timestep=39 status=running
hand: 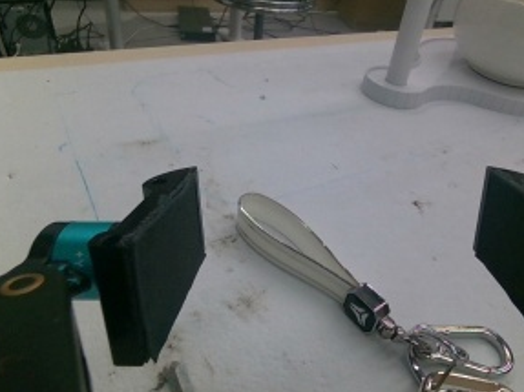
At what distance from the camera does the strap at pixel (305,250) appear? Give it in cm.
18.6 centimetres
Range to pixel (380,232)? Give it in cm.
21.7 centimetres
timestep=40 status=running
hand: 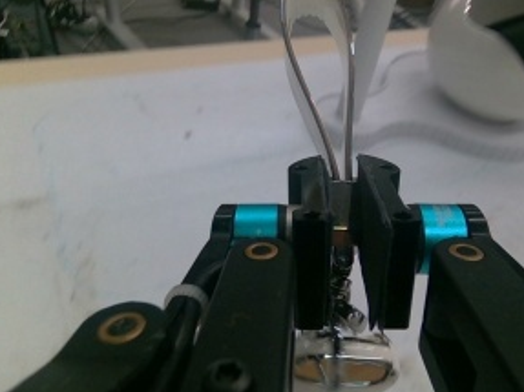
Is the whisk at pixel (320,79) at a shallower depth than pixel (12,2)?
Yes
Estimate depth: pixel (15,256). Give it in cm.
21.4 centimetres
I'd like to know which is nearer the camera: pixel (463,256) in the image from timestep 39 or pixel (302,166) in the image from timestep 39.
Pixel (463,256) in the image from timestep 39
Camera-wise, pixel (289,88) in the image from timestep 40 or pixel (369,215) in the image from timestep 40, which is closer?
Pixel (369,215) in the image from timestep 40
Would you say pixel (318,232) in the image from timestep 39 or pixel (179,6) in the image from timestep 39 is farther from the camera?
Pixel (179,6) in the image from timestep 39
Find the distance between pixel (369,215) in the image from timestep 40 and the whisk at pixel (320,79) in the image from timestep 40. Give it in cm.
30.6 centimetres
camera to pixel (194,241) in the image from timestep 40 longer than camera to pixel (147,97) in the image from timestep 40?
No
